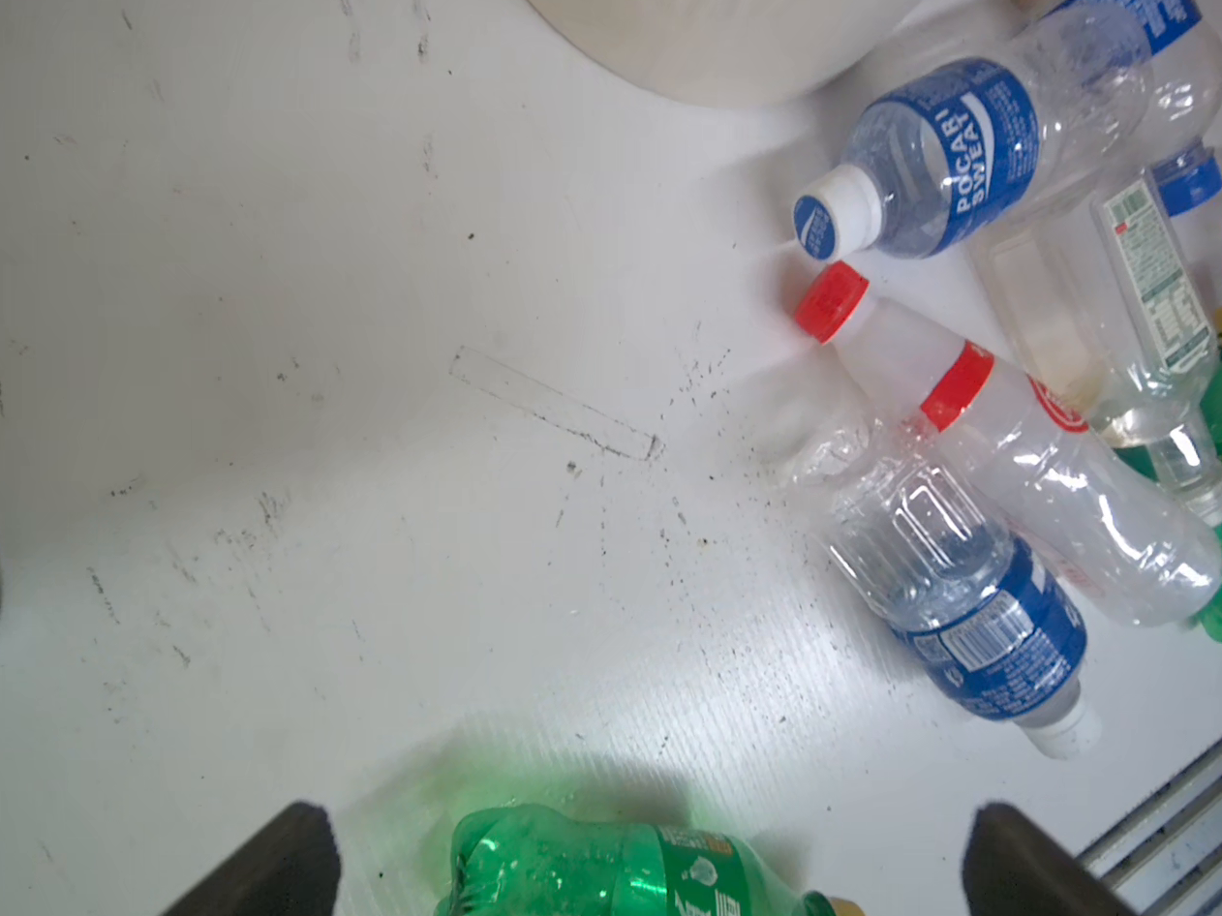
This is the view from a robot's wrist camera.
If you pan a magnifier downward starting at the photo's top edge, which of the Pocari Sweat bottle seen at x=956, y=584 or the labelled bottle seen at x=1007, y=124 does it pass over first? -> The labelled bottle
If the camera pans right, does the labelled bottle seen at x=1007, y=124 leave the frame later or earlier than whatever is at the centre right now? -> Later
